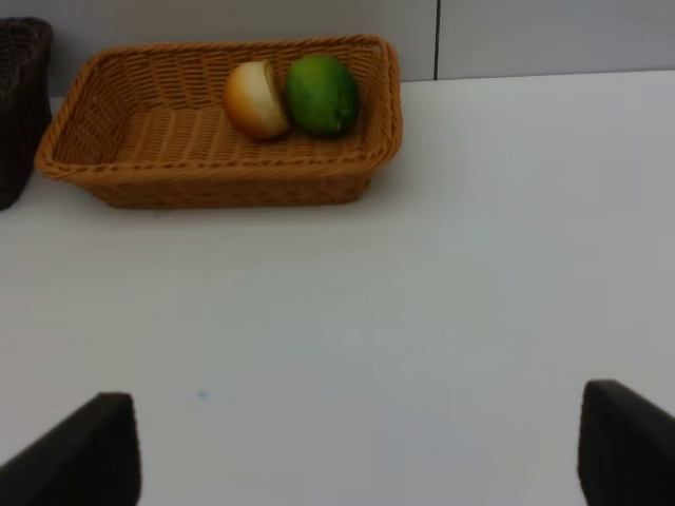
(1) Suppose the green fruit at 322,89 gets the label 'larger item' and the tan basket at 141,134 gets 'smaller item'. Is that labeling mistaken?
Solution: yes
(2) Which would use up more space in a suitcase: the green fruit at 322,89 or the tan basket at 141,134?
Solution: the tan basket
